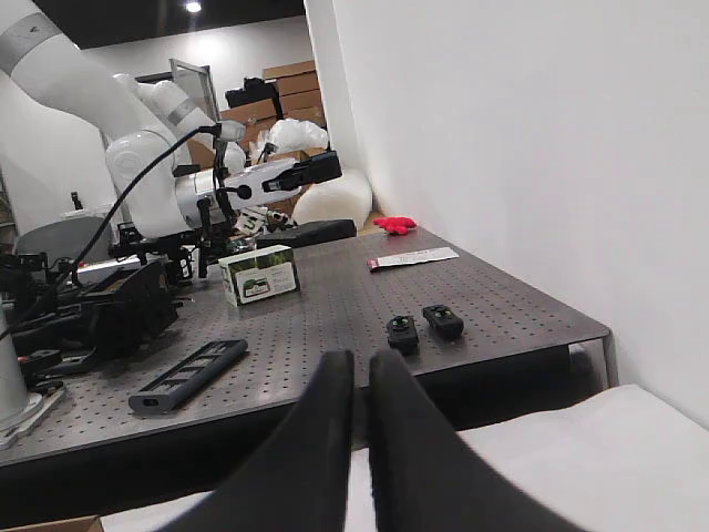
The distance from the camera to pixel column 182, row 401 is 68.6 centimetres.
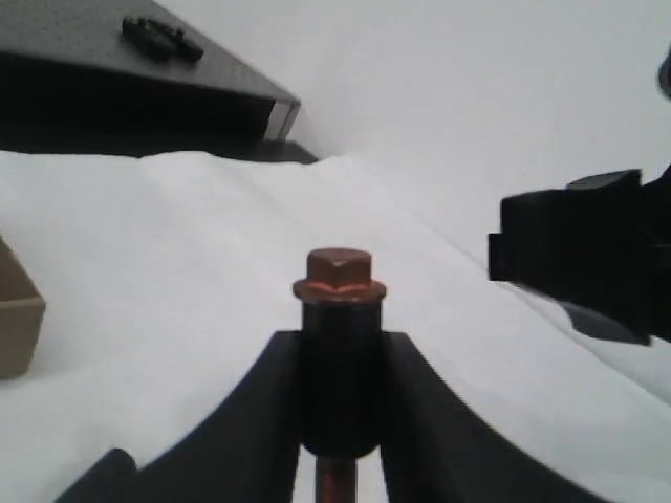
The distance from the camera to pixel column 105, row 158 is 50.9 centimetres.
